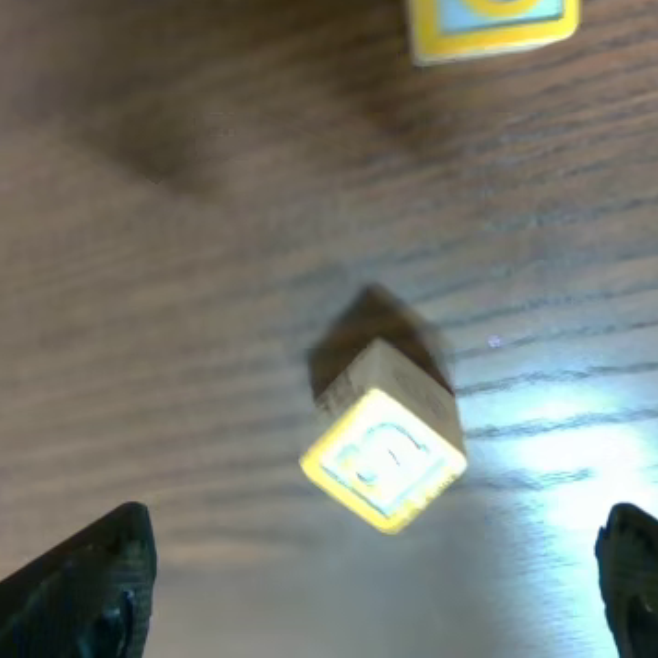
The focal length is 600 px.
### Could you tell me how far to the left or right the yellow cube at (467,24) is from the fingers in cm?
Right 1.8 cm.

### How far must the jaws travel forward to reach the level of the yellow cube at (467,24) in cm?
5.1 cm.

